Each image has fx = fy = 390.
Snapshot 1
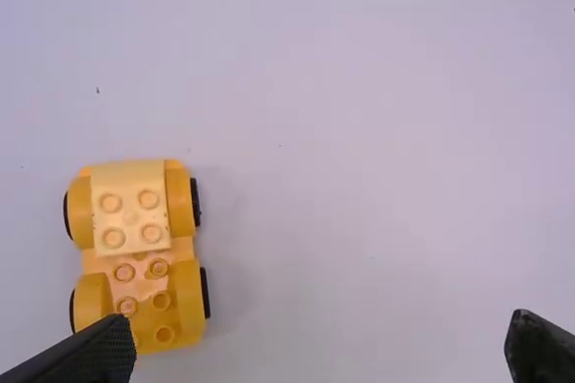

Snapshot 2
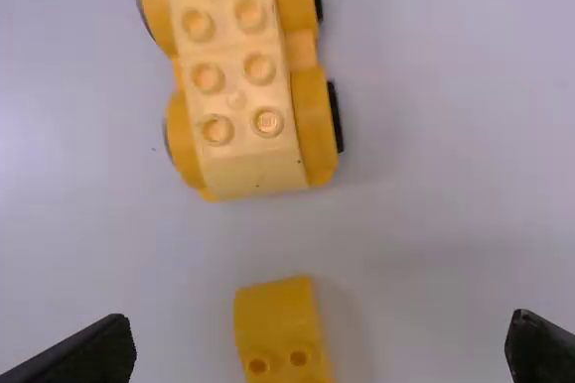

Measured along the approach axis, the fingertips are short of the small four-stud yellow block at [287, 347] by 0.04 m.
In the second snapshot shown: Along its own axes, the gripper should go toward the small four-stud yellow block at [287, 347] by 0.01 m to the left and 0.05 m down.
